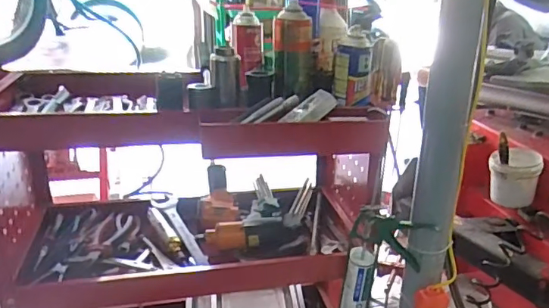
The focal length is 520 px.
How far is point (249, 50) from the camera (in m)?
1.028
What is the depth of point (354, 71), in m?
0.858
